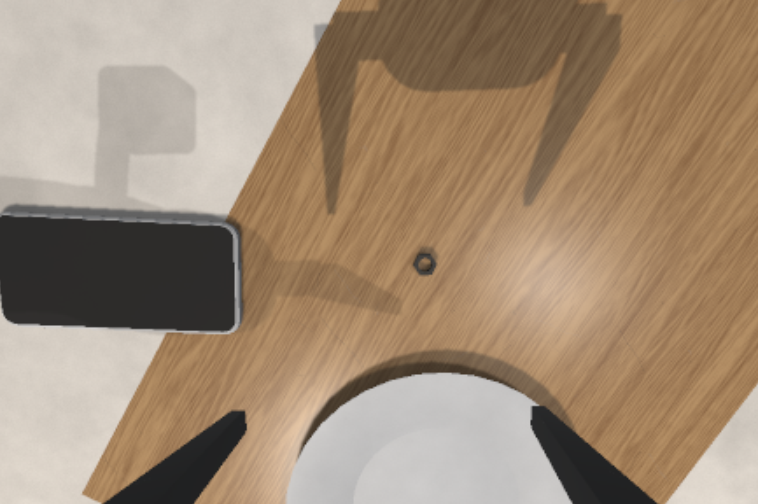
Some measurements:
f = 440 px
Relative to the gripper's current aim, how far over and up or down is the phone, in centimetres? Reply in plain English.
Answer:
The alignment correction needed for the phone in the gripper's own frame is 16.8 centimetres to the left and 4.1 centimetres up.
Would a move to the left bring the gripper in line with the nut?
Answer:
No
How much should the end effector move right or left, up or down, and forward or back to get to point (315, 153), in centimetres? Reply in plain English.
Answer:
To bring the fingertips to point (315, 153), the gripper must move 4.9 centimetres to the left, 11.3 centimetres up and 12.2 centimetres forward.
